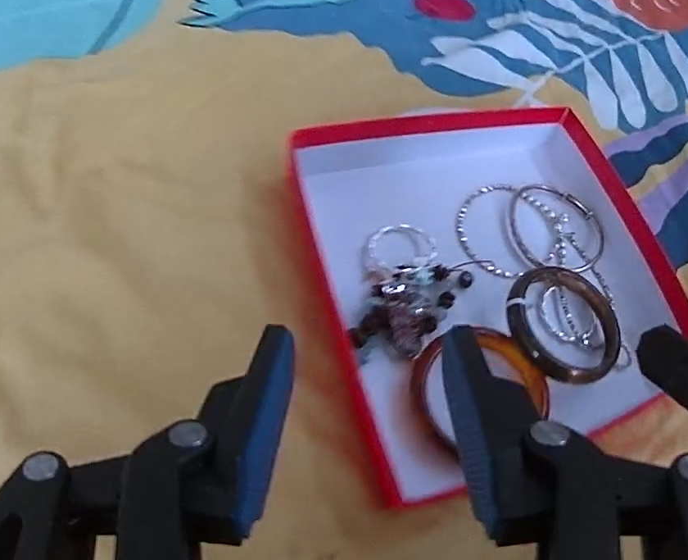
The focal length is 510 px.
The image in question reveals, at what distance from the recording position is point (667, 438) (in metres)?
0.240

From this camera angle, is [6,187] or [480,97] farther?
[480,97]

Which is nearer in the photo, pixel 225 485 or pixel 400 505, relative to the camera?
pixel 225 485

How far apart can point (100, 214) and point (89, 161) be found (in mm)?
45

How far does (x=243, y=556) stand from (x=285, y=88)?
29.6 centimetres

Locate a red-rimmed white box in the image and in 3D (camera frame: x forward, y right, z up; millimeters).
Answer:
[639,221], at (279, 187, 32)

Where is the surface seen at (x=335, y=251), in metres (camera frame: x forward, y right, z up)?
(0.283, -0.005, 0.016)

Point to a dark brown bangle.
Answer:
(565, 324)

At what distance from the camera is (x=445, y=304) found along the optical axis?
270 mm

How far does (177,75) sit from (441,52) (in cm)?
21.5

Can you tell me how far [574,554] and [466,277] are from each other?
232mm

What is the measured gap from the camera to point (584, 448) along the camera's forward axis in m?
0.075

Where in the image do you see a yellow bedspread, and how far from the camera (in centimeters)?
(49, 188), 27.8 centimeters

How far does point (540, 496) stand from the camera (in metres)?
0.072

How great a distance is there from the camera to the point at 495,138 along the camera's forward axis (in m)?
0.325

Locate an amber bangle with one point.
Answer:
(532, 373)

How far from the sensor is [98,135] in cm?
30.2

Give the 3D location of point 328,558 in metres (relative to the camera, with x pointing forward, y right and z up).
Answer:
(0.200, -0.008, -0.125)

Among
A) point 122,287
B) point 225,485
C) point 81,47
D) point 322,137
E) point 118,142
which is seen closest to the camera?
point 225,485

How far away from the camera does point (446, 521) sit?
0.214 metres

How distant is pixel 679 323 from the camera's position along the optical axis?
10.17 inches
